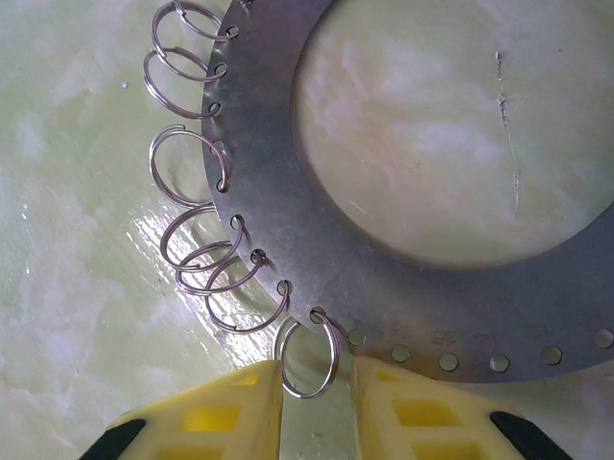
Right or left: which way to slide the gripper toward the perforated plate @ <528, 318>? right
Depth estimate for the perforated plate, please. Answer in mm. Roughly is fine. 88
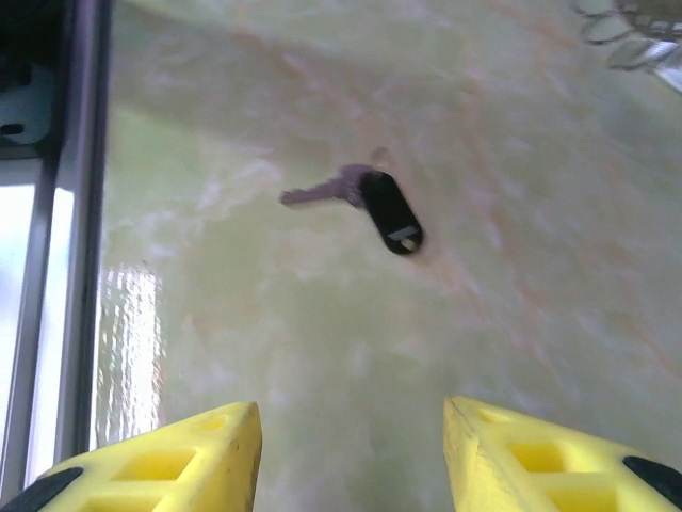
Depth estimate for the key @ <342, 187>, please. Answer in mm. Roughly is fine. 216
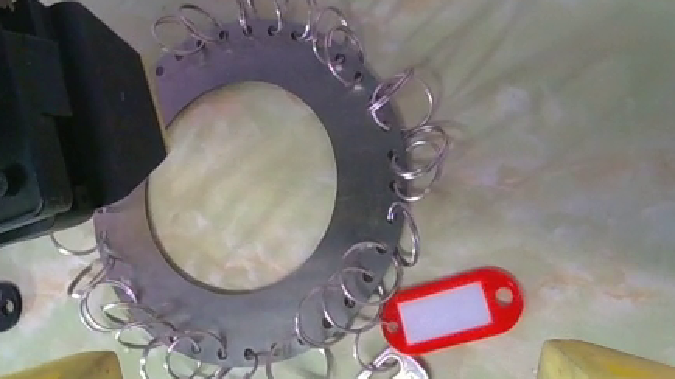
Depth estimate for the red-tagged key, please. Answer in mm. Roughly is fine. 205
